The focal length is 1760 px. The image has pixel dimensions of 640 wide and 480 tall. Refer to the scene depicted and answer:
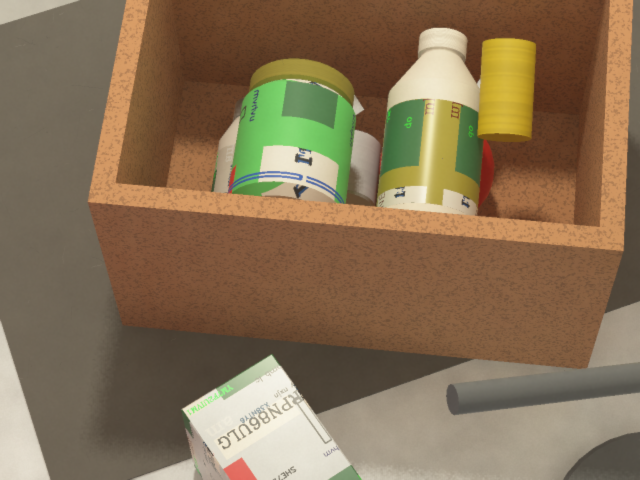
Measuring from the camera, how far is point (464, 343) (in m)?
1.11

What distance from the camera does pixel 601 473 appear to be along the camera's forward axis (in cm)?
108.1

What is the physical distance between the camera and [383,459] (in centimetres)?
110.2

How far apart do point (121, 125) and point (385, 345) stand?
233 mm

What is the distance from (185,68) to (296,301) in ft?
0.71

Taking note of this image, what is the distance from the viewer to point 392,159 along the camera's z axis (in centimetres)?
105.5

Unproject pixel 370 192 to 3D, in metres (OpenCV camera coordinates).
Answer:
(0.033, -0.031, 1.146)

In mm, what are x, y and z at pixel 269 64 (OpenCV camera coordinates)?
(-31, -107, 1076)

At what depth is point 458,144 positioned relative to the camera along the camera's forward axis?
1.05 m

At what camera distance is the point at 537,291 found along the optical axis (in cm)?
103.1

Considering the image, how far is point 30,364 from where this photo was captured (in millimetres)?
1133

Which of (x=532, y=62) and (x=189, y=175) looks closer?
(x=532, y=62)

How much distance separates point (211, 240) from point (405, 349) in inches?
6.89

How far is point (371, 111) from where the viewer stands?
1210 millimetres

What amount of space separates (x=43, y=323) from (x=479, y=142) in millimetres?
309

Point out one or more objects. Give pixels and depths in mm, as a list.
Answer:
- bottle (433,132): 1049 mm
- cylinder (506,90): 1045 mm

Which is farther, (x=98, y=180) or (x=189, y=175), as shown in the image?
(x=189, y=175)

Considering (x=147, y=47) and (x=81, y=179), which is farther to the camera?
(x=81, y=179)
